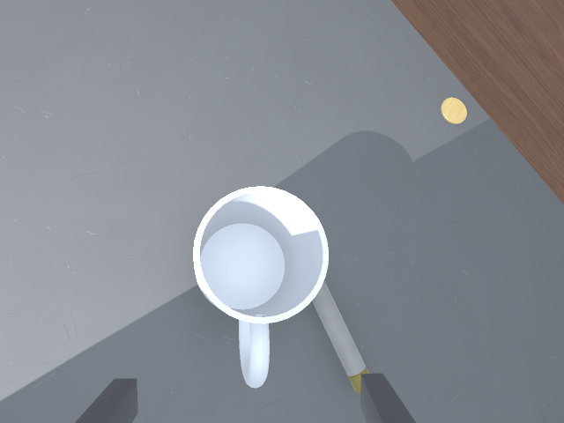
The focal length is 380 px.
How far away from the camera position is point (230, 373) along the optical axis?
26.0 centimetres

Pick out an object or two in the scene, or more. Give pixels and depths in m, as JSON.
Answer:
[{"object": "marker", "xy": [339, 337], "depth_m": 0.266}, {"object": "mug", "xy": [260, 265], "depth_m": 0.275}, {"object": "coin", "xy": [454, 110], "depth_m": 0.342}]

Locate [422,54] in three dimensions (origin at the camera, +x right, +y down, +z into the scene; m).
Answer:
(0.129, -0.145, 0.350)

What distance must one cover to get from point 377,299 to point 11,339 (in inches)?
9.77

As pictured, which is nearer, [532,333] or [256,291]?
[256,291]

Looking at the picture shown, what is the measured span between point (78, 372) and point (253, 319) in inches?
5.51

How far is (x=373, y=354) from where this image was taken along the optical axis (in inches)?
11.14

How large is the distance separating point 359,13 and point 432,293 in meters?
0.252

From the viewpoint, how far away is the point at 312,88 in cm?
31.9

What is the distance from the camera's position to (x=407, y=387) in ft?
0.929

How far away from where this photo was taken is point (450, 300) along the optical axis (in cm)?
30.5

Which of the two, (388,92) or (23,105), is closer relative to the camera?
(23,105)

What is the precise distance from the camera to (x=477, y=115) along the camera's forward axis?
1.146 feet

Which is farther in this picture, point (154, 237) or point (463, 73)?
point (463, 73)

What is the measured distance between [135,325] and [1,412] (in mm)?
87

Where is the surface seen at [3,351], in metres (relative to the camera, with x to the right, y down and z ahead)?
(-0.171, 0.086, 0.235)

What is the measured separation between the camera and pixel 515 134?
1149 millimetres

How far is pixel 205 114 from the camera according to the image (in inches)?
11.59
